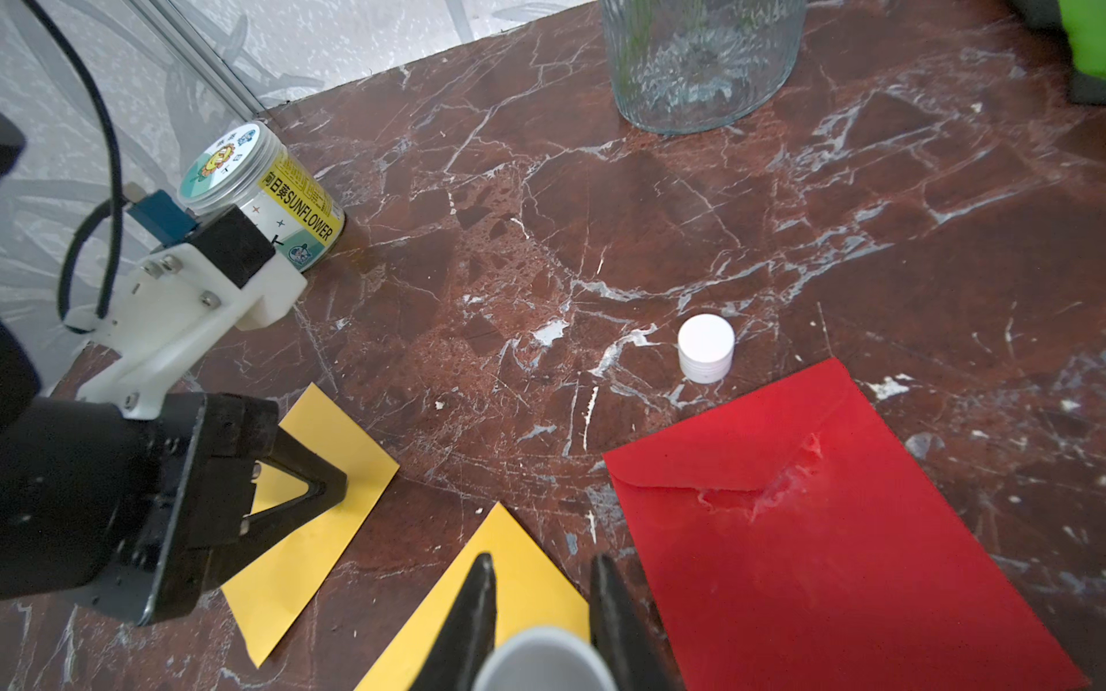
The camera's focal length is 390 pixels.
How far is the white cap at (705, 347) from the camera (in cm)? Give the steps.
Actual size ≈ 3.1 cm
Edge pixels: (702, 384), (708, 313)
Size in the image = sqrt((708 - 702)^2 + (384 - 313)^2) = 71 px
Depth = focal length * actual size / size in the image = 390 * 3.1 / 71 = 17.0 cm
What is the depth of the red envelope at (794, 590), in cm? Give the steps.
Actual size ≈ 11.0 cm
Edge pixels: (670, 643), (961, 520)
Size in the image = sqrt((961 - 670)^2 + (643 - 520)^2) = 316 px
Depth = focal length * actual size / size in the image = 390 * 11.0 / 316 = 13.6 cm
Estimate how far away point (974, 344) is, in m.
0.159
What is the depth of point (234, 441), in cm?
13.9
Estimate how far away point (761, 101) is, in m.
0.255
